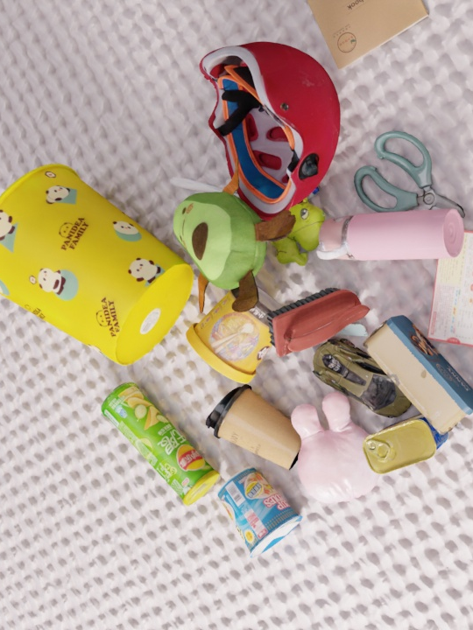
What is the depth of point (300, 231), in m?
1.164
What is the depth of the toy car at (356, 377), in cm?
115.8
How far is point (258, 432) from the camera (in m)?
1.159
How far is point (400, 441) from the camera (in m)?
1.087
